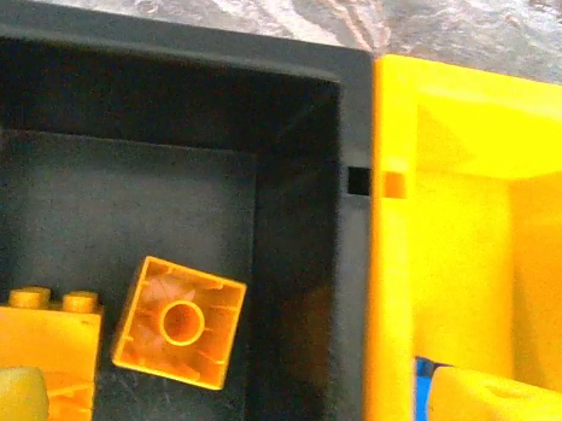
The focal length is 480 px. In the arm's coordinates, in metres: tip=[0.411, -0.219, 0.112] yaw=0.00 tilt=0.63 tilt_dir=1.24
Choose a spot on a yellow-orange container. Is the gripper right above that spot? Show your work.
Yellow-orange container: pixel (491, 269)
Spot straight below the gripper: (198, 357)
Error right in the image ≈ 0.137 m
Error up in the image ≈ 0.028 m
Image right, in the arm's axes = (cos(yaw), sin(yaw)) = (cos(0.00), sin(0.00)) = (1.000, 0.000)
Image up, in the arm's axes = (-sin(yaw), cos(yaw)) = (0.000, 1.000)
Move = error right × image right + error up × image up = 0.137 × (1.000, 0.000) + 0.028 × (0.000, 1.000) = (0.137, 0.028) m
New position = tip + move = (0.411, -0.219) + (0.137, 0.028) = (0.548, -0.191) m
Distance to move = √(0.137² + 0.028²) = 0.140 m
Lined up (within 0.02 m)? 0.140 ≥ 0.02, so no
